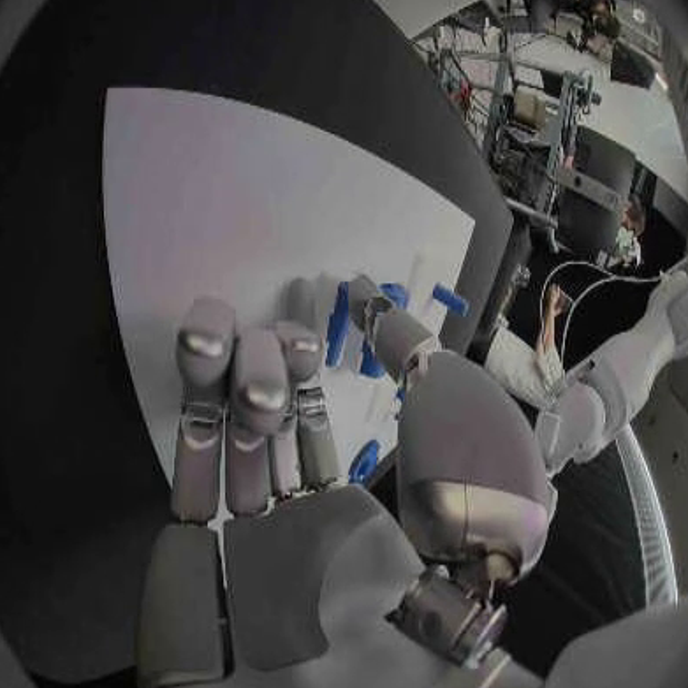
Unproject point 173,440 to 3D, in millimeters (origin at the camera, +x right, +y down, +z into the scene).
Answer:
(-94, 42, 105)

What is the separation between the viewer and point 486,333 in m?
1.234

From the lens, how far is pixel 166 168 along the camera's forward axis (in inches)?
2.41

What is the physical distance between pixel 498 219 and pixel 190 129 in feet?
1.687

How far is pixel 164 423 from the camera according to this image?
98 millimetres

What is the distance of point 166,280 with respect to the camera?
78 mm

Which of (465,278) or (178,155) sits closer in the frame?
(178,155)

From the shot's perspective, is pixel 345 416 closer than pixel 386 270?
No

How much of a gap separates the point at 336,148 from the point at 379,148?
3.8 cm

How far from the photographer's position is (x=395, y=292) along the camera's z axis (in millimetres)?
158

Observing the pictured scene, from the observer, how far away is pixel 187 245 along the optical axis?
79 millimetres

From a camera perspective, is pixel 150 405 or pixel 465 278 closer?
pixel 150 405

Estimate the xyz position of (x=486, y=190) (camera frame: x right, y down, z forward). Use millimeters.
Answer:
(213, -185, 287)

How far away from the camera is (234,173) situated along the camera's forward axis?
81mm

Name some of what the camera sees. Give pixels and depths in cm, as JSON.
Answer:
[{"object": "white task board", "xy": [243, 194], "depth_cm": 8.7}]

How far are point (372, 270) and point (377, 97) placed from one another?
0.094m

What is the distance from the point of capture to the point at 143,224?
6.3 centimetres

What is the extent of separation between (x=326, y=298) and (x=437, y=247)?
0.490 feet
